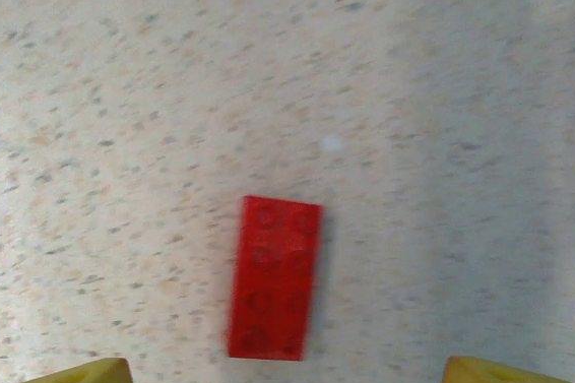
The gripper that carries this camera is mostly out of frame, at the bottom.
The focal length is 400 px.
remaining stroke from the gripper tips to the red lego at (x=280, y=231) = 0.071m
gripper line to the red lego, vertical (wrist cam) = 0.003m up
